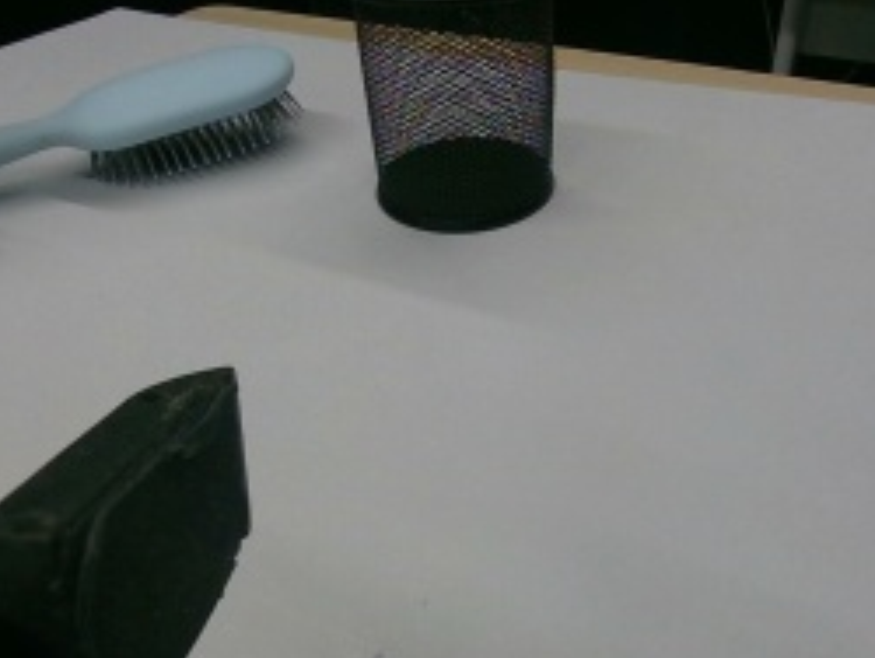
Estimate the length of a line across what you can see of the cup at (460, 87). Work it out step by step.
Actual size ≈ 7.7 cm
Endpoints: (365, 87), (554, 87)
Apparent size = 554 - 365 = 189 px
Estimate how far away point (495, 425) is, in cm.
24.1
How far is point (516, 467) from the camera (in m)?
0.227
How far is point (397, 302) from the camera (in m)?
0.294
